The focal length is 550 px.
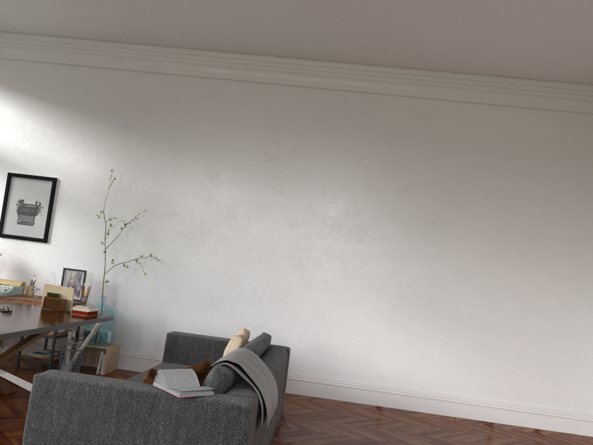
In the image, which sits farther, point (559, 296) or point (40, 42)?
point (40, 42)

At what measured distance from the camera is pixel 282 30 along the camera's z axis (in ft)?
19.8

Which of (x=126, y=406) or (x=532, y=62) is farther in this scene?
(x=532, y=62)

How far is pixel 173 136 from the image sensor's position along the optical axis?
678 cm

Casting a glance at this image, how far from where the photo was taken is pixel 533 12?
5041mm

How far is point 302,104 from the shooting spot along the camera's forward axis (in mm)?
6711

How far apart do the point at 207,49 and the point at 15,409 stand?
454 cm

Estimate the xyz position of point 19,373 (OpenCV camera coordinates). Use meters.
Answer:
(-2.89, 1.57, 5.66)

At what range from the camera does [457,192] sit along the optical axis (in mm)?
6468

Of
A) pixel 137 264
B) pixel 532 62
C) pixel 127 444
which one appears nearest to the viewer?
pixel 127 444

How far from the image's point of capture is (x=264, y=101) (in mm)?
6750

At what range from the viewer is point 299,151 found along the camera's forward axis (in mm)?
6652

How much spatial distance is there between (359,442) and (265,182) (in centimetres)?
320

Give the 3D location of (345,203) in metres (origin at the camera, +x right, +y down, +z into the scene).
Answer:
(0.59, -0.23, 6.55)

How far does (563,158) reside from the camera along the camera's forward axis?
6423 millimetres

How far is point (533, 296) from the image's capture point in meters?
6.28

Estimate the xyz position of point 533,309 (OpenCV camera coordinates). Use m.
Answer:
(2.70, 0.99, 6.27)

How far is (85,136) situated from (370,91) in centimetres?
357

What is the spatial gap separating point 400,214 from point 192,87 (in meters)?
2.98

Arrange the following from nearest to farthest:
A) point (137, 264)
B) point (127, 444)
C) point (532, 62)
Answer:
point (127, 444) < point (532, 62) < point (137, 264)

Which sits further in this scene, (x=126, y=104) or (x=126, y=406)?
(x=126, y=104)

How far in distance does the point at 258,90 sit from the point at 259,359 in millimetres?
3853

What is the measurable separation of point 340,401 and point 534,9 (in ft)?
14.6
